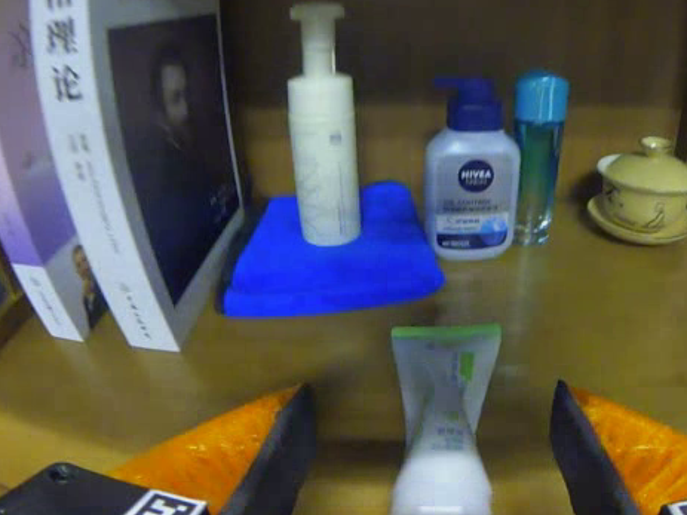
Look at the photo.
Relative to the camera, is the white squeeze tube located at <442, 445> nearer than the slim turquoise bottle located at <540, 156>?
Yes
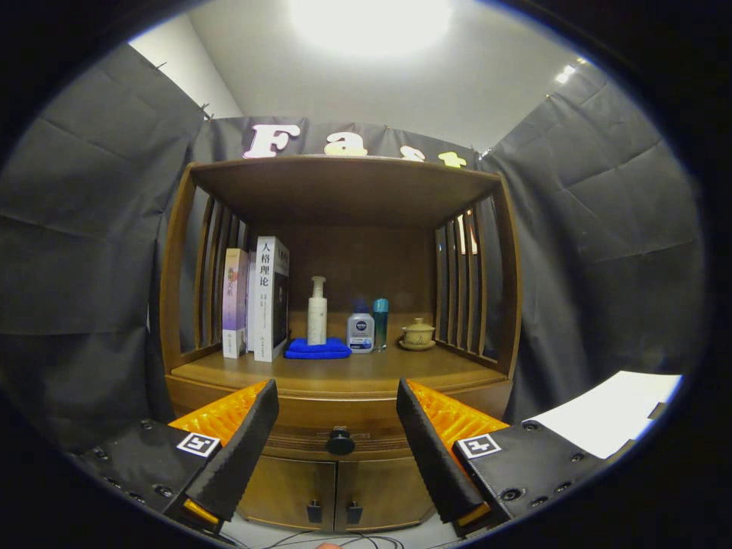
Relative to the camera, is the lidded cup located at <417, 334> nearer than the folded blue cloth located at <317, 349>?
No
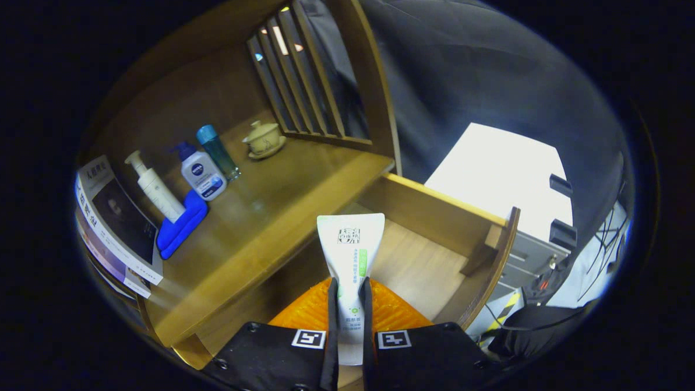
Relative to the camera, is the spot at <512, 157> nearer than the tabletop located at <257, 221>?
No
